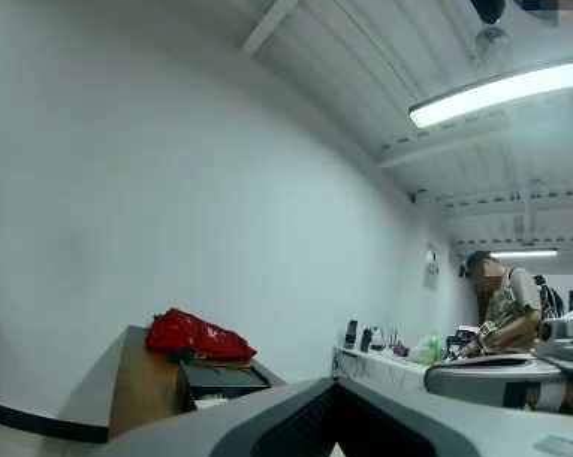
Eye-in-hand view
**Question:** Is the distance from the camera to point (x=142, y=375) greater than the distance to point (x=162, y=206)? Write 1 for yes and 0 for no.
**Answer:** 0

**Question:** Point to any box.
**Answer:** (x=217, y=380)

**Question:** How far back from the lens is point (x=307, y=117)? Answer in a sentence.
**Answer:** Looking through the camera, point (x=307, y=117) is about 1.92 m away.

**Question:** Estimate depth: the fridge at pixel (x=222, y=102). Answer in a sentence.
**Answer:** No fridge in view, so I can't say.

